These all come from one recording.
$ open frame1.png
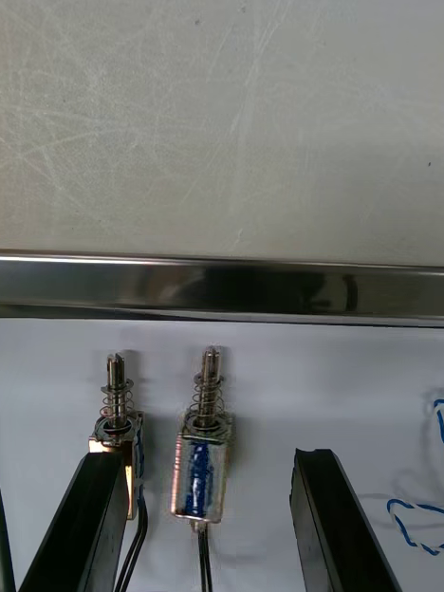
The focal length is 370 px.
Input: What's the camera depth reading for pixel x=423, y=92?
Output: 0.100m
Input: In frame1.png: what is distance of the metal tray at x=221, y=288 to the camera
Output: 0.112m
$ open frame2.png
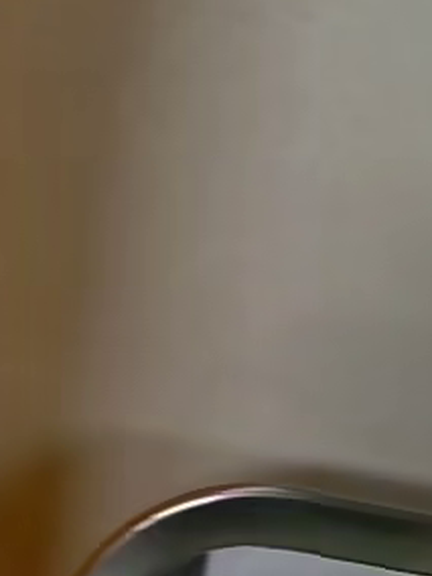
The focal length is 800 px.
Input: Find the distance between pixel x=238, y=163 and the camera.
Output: 0.161m
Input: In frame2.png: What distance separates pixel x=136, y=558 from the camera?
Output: 0.143m
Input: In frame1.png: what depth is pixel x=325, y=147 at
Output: 0.103m
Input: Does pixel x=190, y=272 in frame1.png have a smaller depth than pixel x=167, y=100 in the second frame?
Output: Yes
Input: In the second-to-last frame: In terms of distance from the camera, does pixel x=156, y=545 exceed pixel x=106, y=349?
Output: Yes
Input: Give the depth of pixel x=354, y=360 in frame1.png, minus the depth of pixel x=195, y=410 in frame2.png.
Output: -0.050m
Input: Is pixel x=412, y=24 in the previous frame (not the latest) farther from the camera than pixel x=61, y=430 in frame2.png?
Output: No
